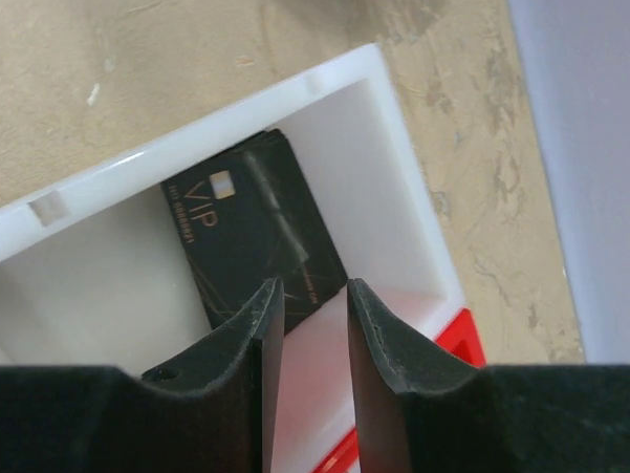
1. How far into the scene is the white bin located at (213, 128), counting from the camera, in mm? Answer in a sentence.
The range from the camera to the white bin located at (213, 128) is 132 millimetres.
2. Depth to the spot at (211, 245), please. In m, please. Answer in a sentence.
The spot at (211, 245) sits 0.199 metres from the camera.
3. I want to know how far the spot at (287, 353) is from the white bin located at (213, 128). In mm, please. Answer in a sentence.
The Euclidean distance from the spot at (287, 353) to the white bin located at (213, 128) measures 115 millimetres.
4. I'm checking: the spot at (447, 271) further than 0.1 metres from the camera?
Yes.
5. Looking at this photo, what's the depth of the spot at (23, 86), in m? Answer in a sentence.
In camera coordinates, the spot at (23, 86) has a depth of 0.169 metres.
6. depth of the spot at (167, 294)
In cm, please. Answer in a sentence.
The spot at (167, 294) is at a depth of 20.1 centimetres.
